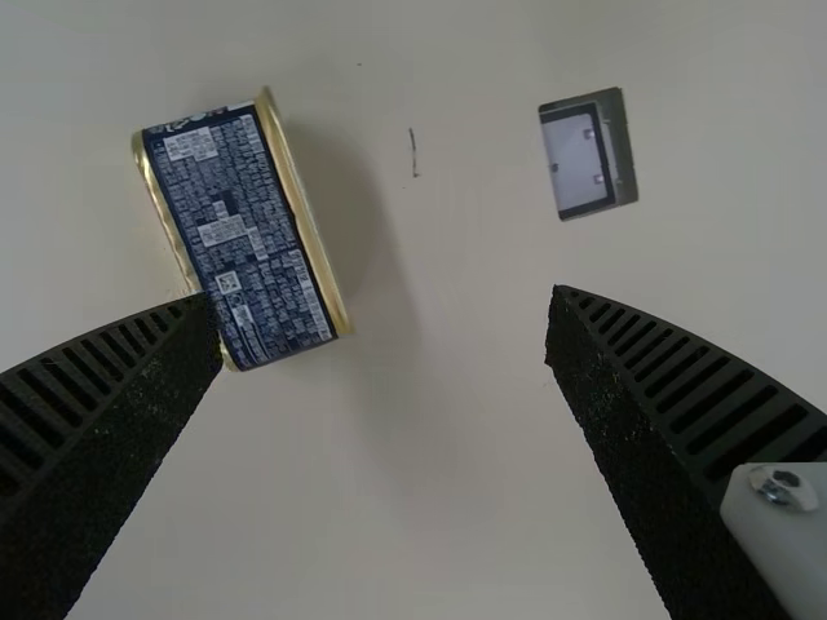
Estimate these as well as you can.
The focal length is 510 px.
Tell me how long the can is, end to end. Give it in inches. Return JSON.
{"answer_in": 3.6}

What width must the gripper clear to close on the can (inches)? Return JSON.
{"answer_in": 1.9}

